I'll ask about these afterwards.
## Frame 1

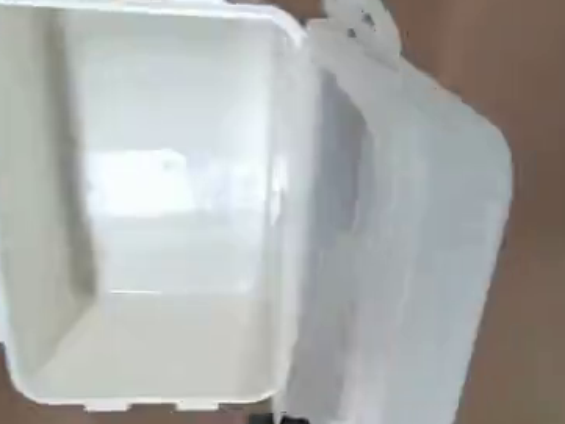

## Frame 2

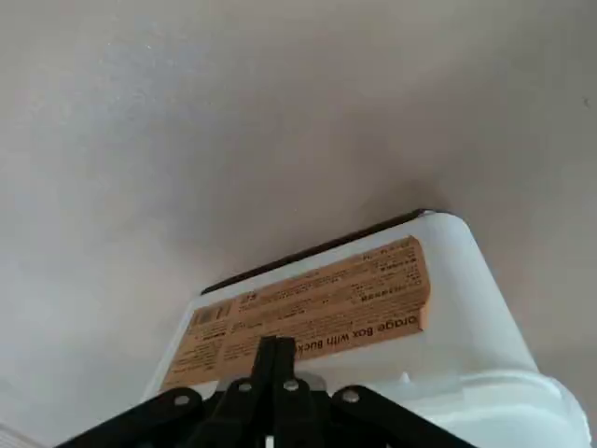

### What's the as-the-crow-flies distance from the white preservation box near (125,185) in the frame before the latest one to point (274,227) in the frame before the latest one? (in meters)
0.097 m

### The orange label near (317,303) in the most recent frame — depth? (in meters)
Somewhere near 0.185 m.

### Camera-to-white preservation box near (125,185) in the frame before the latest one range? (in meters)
Depth: 0.384 m.

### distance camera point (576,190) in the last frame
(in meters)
Its depth is about 0.185 m.

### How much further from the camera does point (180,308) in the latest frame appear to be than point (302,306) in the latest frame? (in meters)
0.095 m farther.

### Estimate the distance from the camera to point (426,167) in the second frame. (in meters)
I'd say 0.188 m.

